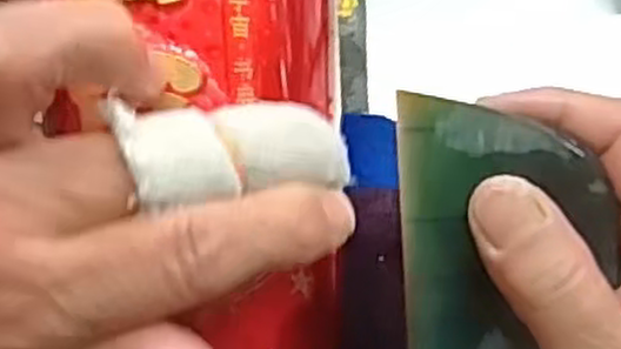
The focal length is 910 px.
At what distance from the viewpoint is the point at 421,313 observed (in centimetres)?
23.7

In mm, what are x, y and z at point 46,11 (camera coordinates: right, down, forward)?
(-52, -32, 182)

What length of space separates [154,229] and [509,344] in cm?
10.2

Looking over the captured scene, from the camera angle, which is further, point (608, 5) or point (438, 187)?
point (608, 5)

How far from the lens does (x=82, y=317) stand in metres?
0.187

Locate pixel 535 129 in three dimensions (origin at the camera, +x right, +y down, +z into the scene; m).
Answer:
(0.057, -0.011, 0.230)

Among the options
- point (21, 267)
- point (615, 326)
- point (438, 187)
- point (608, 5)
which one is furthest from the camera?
point (608, 5)

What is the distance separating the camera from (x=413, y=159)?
9.15 inches

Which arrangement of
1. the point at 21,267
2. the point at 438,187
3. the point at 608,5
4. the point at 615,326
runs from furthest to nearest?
the point at 608,5 → the point at 438,187 → the point at 615,326 → the point at 21,267

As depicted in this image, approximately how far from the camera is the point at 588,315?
211mm

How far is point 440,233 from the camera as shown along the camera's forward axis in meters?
0.234

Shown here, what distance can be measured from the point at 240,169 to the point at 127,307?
0.039 meters

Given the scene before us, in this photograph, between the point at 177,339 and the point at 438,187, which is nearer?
the point at 177,339

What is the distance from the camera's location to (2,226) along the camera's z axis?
0.611ft

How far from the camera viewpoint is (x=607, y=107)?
22.9 cm

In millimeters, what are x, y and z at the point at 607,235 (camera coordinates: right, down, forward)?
(76, 16, 232)

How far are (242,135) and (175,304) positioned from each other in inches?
1.63

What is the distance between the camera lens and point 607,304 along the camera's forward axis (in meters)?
0.212

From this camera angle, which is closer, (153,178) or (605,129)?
(153,178)

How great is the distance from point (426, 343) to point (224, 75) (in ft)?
0.287

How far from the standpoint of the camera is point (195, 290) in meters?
0.189

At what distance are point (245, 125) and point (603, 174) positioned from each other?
9.4cm

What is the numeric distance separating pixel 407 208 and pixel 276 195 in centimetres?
4.6
